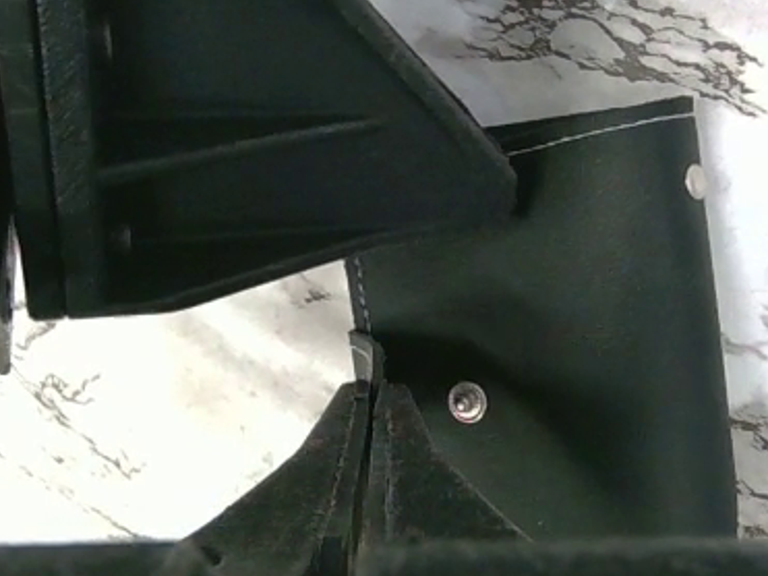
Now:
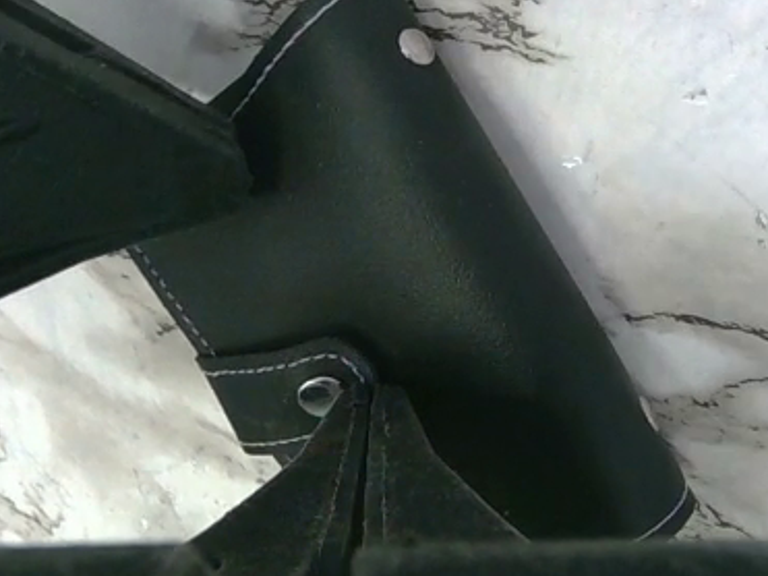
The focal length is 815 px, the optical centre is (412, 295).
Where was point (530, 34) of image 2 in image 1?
[748, 90]
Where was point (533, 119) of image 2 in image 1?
[733, 162]
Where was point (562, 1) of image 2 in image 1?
out of view
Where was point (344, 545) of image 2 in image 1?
on the gripper
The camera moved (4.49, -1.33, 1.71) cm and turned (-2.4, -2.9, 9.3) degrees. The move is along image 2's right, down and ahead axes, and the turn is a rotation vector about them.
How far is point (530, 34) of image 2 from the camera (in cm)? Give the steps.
Same point in image 1: (748, 90)
Lens distortion: small
Corrected for the turn = (748, 90) rotated by (2.4, 2.9, -9.3) degrees = (760, -9)
Disparity in x = 760 − 530 = 230 px
Pixels from centre = 760 − 412 = 348 px
Depth = (focal length × move right − pixels from centre × move ahead) ÷ disparity = (815 × 4.49 − 348 × 1.71) ÷ 230 = (3659.35 − 595.08) ÷ 230 = 3064.27 ÷ 230 = 13.3 cm
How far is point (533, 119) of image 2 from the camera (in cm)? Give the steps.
Same point in image 1: (733, 162)
Lens distortion: small
Corrected for the turn = (733, 162) rotated by (2.4, 2.9, -9.3) degrees = (755, 68)
Disparity in x = 755 − 533 = 222 px
Pixels from centre = 755 − 412 = 343 px
Depth = (focal length × move right − pixels from centre × move ahead) ÷ disparity = (815 × 4.49 − 343 × 1.71) ÷ 222 = (3659.35 − 586.53) ÷ 222 = 3072.82 ÷ 222 = 13.8 cm
